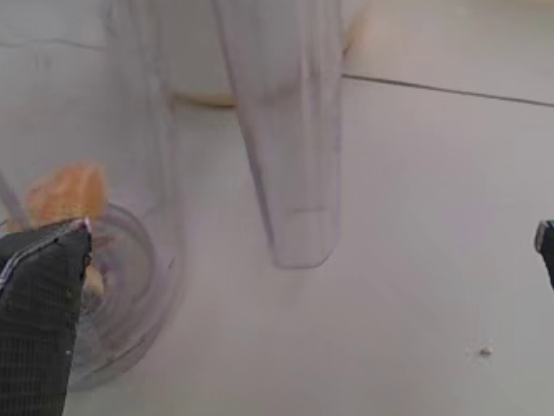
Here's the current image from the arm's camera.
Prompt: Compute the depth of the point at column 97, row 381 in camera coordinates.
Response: About 22.6 cm.

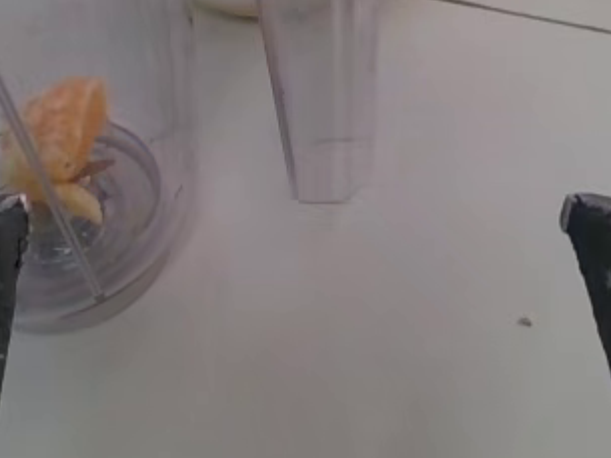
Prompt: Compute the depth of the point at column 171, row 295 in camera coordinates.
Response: About 24.9 cm.

